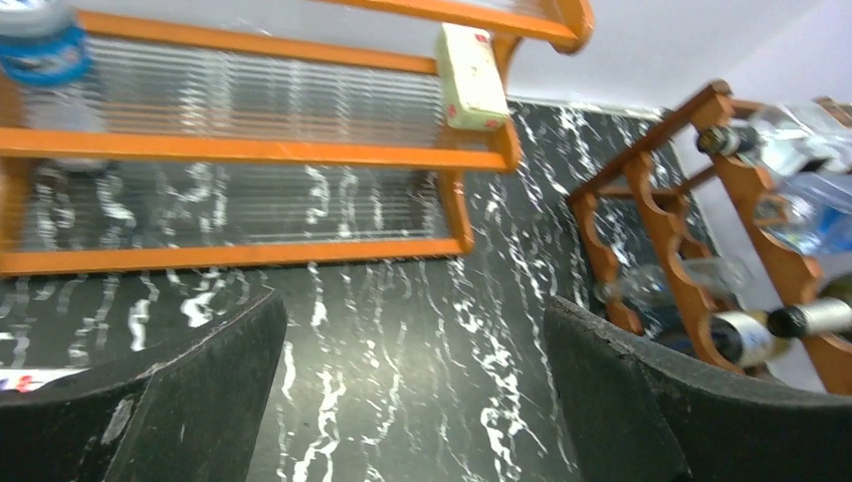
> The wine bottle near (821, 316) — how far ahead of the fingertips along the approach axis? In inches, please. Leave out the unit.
4.3
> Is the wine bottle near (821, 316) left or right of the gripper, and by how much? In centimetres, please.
35.2 to the right
